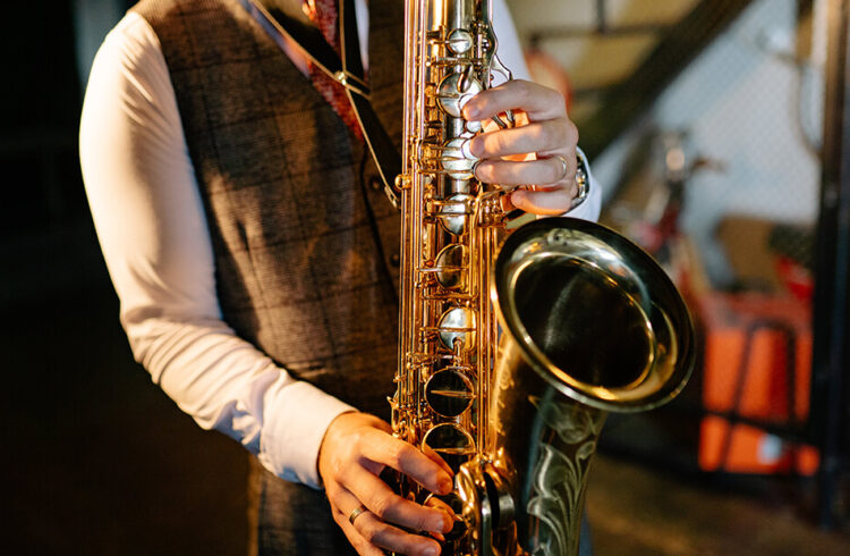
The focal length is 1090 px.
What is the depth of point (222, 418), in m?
0.991
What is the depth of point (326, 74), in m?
0.992
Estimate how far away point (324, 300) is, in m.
1.026
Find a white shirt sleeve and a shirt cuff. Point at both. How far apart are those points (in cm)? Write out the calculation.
White shirt sleeve: at (181, 266), depth ≈ 99.7 cm
Shirt cuff: at (297, 431), depth ≈ 96.5 cm
Offset in the image plane ≈ 18.4 cm
Depth offset = 99.7 - 96.5 = 3.2 cm
Total distance = sqrt(offset in the image plane^2 + depth offset^2) = sqrt(18.4^2 + 3.2^2) = 18.7 cm
